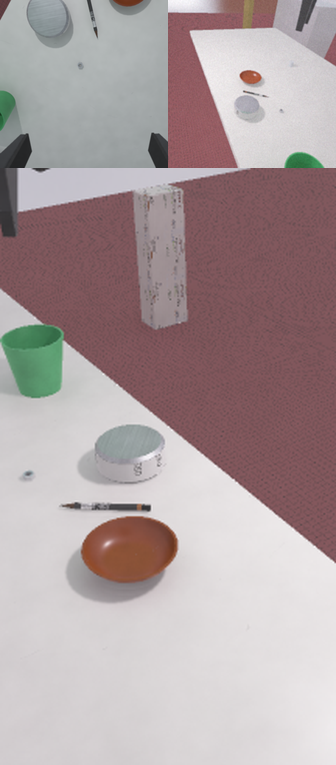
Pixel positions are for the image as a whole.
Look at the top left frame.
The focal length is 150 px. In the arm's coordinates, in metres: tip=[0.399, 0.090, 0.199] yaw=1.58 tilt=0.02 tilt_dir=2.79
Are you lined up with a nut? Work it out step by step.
Nut: pixel (79, 66)
Going straight down, the gripper lands at: (89, 56)
Error right in the picture ≈ -0.025 m
Error up in the picture ≈ -0.025 m
Picture right, in the arm's axes = (cos(yaw), sin(yaw)) = (cos(1.58), sin(1.58)) = (-0.009, 1.000)
Picture up, in the arm's axes = (-sin(yaw), cos(yaw)) = (-1.000, -0.009)
Move = error right × picture right + error up × picture up = -0.025 × (-0.009, 1.000) + (-0.025) × (-1.000, -0.009) = (0.025, -0.025) m
Target = tip + move = (0.399, 0.090) + (0.025, -0.025) = (0.424, 0.065) m
Distance to move = √(0.025² + (-0.025)²) = 0.035 m
Lined up (within 0.02 m)? 0.035 ≥ 0.02, so no
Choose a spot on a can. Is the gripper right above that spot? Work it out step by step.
Can: pixel (48, 17)
Going straight down, the gripper lands at: (89, 56)
Error right in the picture ≈ -0.082 m
Error up in the picture ≈ 0.086 m
Picture right, in the arm's axes = (cos(yaw), sin(yaw)) = (cos(1.58), sin(1.58)) = (-0.009, 1.000)
Picture up, in the arm's axes = (-sin(yaw), cos(yaw)) = (-1.000, -0.009)
Move = error right × picture right + error up × picture up = -0.082 × (-0.009, 1.000) + 0.086 × (-1.000, -0.009) = (-0.085, -0.083) m
Target = tip + move = (0.399, 0.090) + (-0.085, -0.083) = (0.314, 0.007) m
Distance to move = √((-0.085)² + (-0.083)²) = 0.119 m
Lined up (within 0.02 m)? 0.119 ≥ 0.02, so no
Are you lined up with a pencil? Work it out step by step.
Pencil: pixel (92, 17)
Going straight down, the gripper lands at: (89, 56)
Error right in the picture ≈ 0.008 m
Error up in the picture ≈ 0.088 m
Picture right, in the arm's axes = (cos(yaw), sin(yaw)) = (cos(1.58), sin(1.58)) = (-0.009, 1.000)
Picture up, in the arm's axes = (-sin(yaw), cos(yaw)) = (-1.000, -0.009)
Move = error right × picture right + error up × picture up = 0.008 × (-0.009, 1.000) + 0.088 × (-1.000, -0.009) = (-0.088, 0.007) m
Target = tip + move = (0.399, 0.090) + (-0.088, 0.007) = (0.311, 0.097) m
Distance to move = √((-0.088)² + 0.007²) = 0.088 m
Lined up (within 0.02 m)? 0.088 ≥ 0.02, so no
